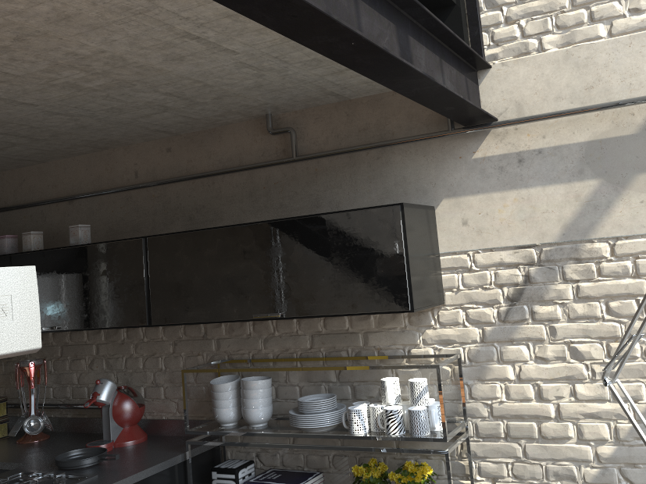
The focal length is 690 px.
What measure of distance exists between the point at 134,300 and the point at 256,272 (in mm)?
692

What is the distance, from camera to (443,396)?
2685 mm

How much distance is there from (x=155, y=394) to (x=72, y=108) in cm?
158

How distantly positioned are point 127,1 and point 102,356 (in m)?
2.51

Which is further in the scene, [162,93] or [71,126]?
[71,126]

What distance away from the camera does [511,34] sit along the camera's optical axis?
2827 mm

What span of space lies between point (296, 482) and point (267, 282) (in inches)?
34.8

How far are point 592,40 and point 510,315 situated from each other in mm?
1158

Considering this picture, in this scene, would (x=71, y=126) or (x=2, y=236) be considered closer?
(x=71, y=126)

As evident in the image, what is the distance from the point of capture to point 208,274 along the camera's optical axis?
10.1ft

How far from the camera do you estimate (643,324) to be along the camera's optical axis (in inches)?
84.8

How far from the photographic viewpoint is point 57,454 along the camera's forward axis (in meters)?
3.48

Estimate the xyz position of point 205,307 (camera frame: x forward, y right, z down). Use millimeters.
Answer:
(3098, -516, 289)

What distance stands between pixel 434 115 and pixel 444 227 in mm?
496

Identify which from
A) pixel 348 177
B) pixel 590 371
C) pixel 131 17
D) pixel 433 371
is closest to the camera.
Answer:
pixel 131 17

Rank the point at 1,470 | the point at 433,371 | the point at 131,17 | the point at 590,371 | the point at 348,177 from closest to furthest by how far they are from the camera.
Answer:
the point at 131,17, the point at 590,371, the point at 433,371, the point at 348,177, the point at 1,470

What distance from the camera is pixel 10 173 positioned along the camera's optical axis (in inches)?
168

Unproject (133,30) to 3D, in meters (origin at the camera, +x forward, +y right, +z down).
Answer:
(2.08, -0.58, -0.65)

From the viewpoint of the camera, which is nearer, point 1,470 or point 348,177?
point 348,177

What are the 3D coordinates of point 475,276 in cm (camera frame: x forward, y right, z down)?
(291, 64, 15)

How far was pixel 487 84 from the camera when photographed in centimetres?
288

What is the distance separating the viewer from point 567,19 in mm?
2720

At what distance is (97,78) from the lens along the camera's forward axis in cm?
254
